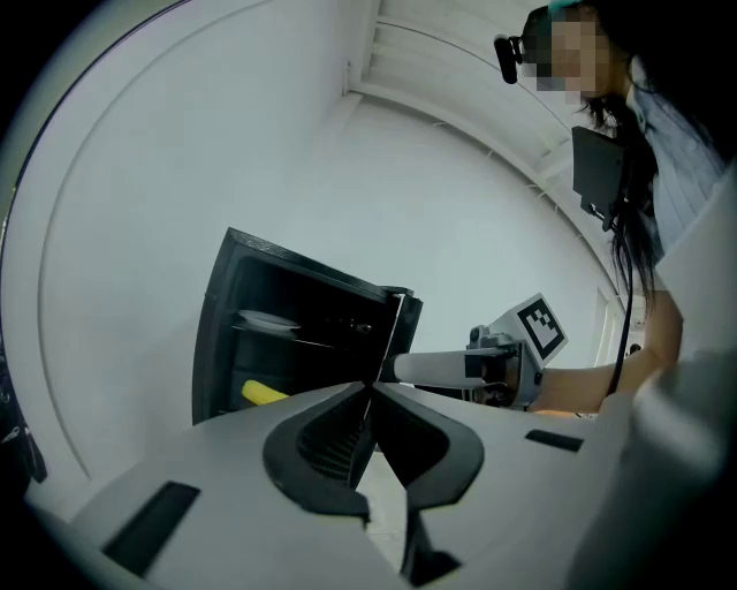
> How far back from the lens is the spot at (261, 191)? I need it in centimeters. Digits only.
75.3
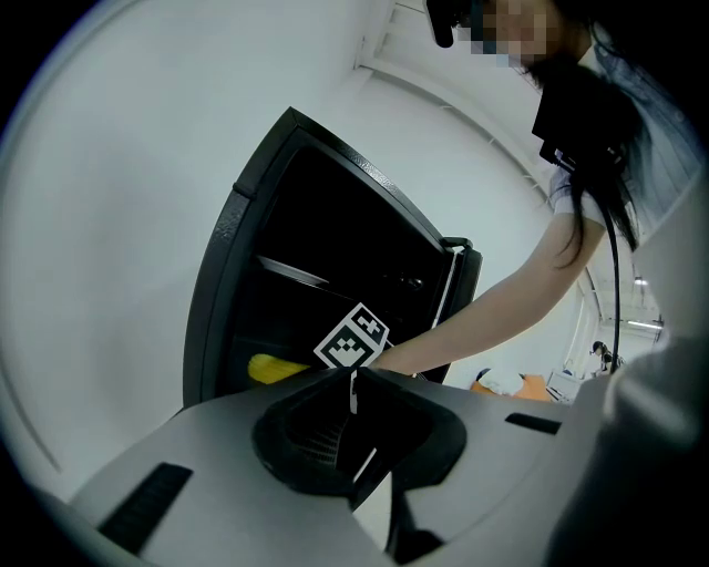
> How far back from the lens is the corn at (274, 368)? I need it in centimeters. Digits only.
27.2
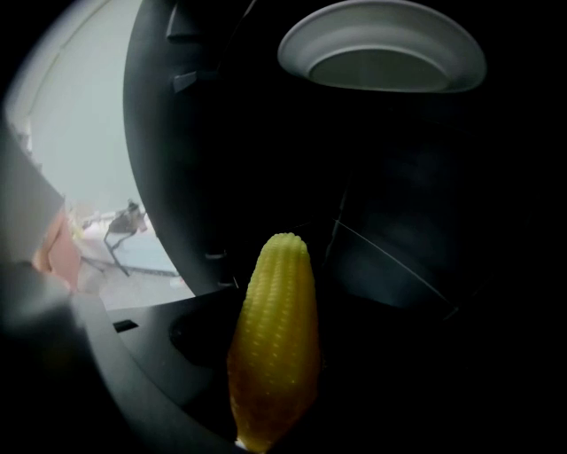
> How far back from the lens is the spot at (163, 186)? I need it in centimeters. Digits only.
10.7
